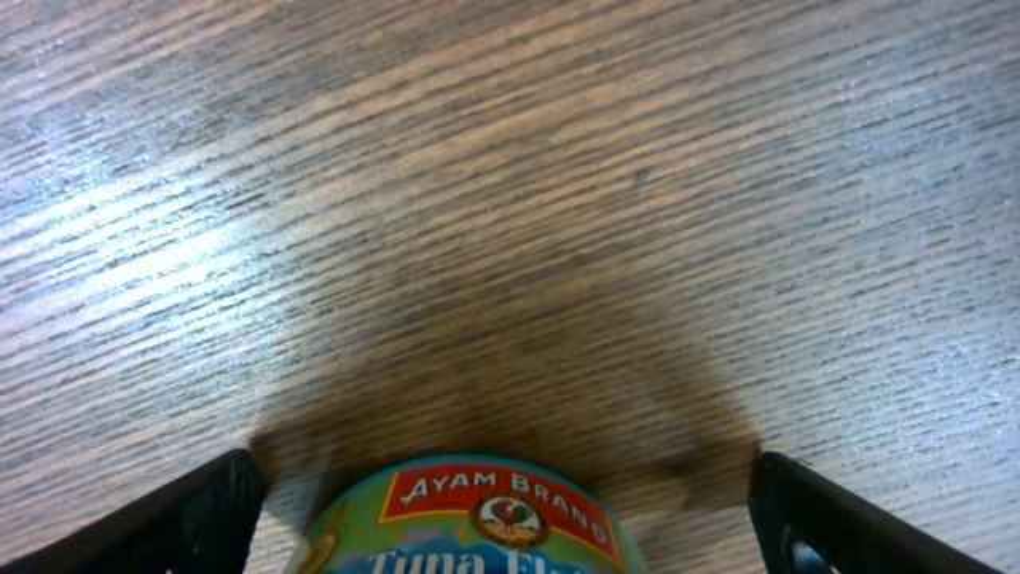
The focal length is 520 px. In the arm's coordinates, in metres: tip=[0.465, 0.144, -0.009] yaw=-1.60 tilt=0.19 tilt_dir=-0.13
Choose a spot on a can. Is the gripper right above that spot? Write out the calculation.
Can: pixel (451, 515)
Where the gripper would land: (504, 475)
Gap right in the image ≈ -0.009 m
Gap up in the image ≈ 0.003 m
Image right, in the arm's axes = (cos(yaw), sin(yaw)) = (cos(-1.60), sin(-1.60)) = (-0.029, -1.000)
Image up, in the arm's axes = (-sin(yaw), cos(yaw)) = (1.000, -0.029)
Move = gap right × image right + gap up × image up = -0.009 × (-0.029, -1.000) + 0.003 × (1.000, -0.029) = (0.003, 0.009) m
Goal = tip + move = (0.465, 0.144) + (0.003, 0.009) = (0.468, 0.153) m
Distance to move = √(0.003² + 0.009²) = 0.009 m
Lined up (within 0.02 m)? 0.009 < 0.02, so yes
